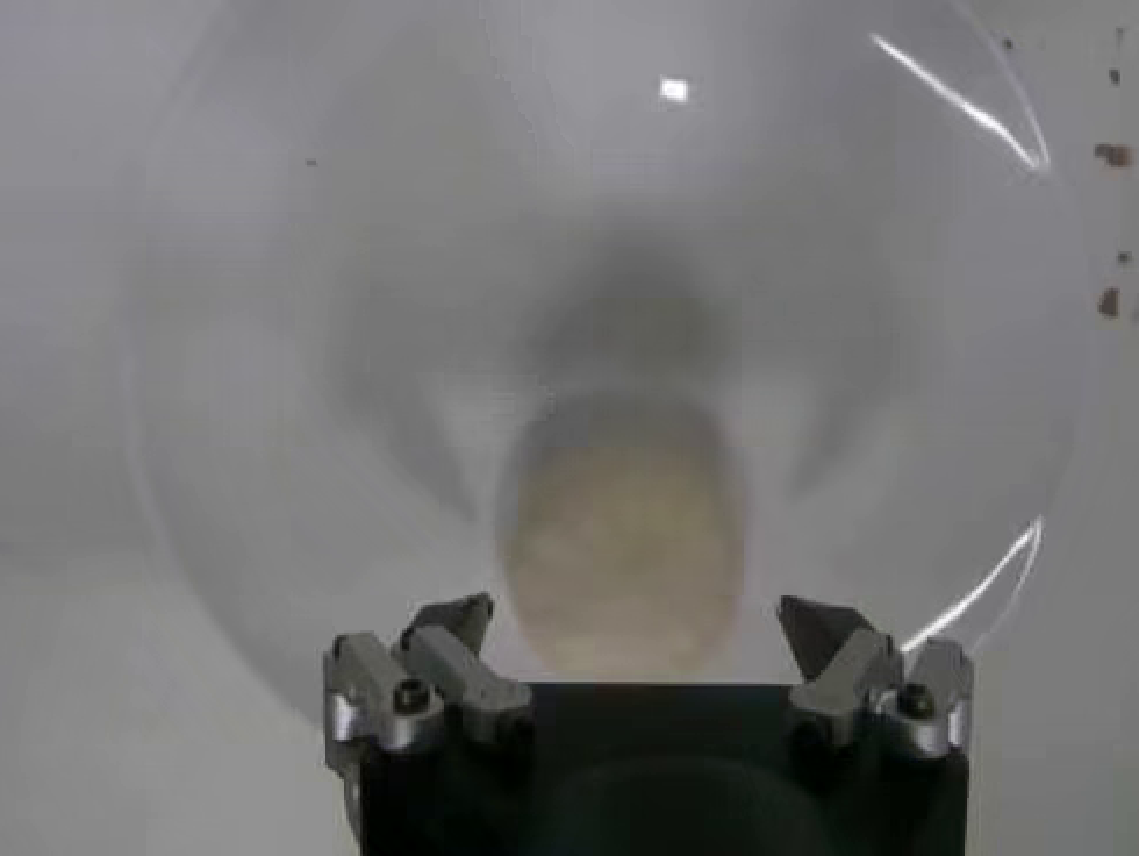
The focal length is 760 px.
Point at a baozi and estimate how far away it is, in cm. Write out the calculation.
Pixel: (621, 540)
Endpoints: (503, 535), (742, 535)
Apparent size = 742 - 503 = 239 px
Physical size: about 8.3 cm
Depth = focal length * physical size / apparent size = 760 * 8.3 / 239 = 26.4 cm
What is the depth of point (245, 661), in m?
0.258
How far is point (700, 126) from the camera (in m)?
0.260
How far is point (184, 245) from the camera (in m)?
0.238
